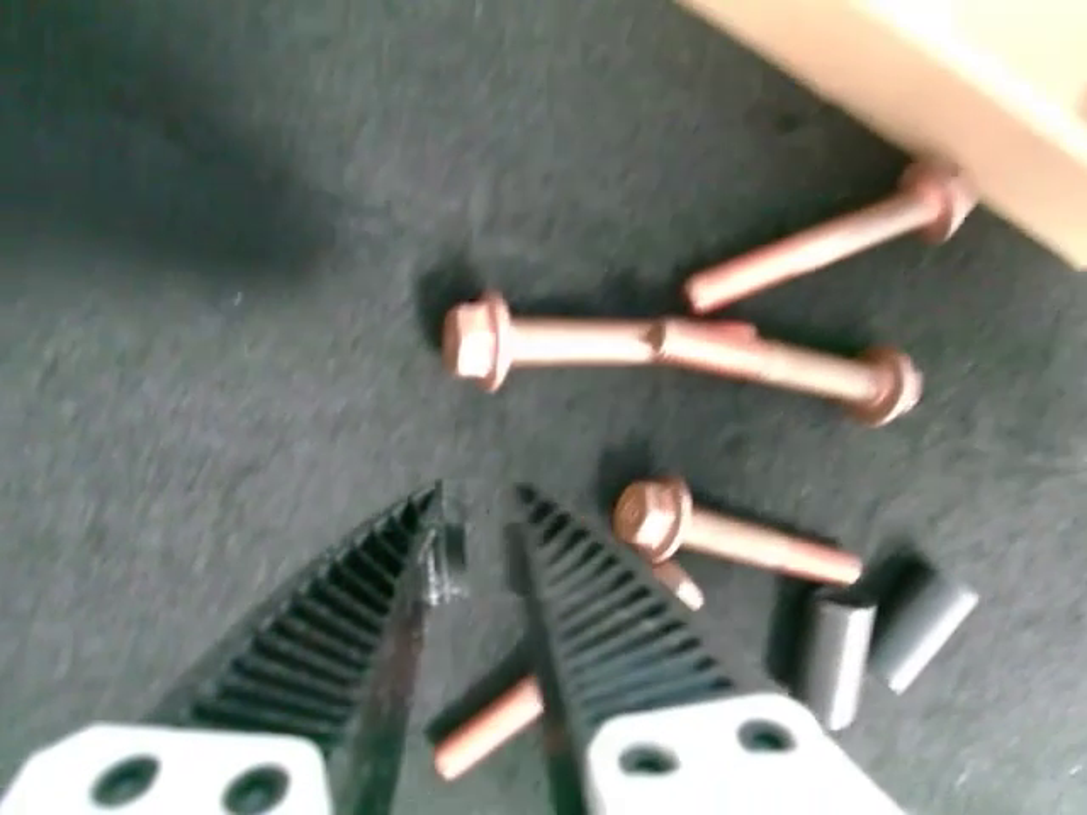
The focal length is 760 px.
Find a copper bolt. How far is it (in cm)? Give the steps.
Position in the image: (934, 199)
Edge pixels: (732, 302), (967, 182)
Apparent size = √((967 - 732)² + (302 - 182)²) = 264 px
Actual size ≈ 6.4 cm
Distance = focal length · actual size / apparent size = 760 · 6.4 / 264 = 18.4 cm
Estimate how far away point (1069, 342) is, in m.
0.201
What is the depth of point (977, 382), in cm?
19.7
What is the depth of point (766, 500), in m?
0.191
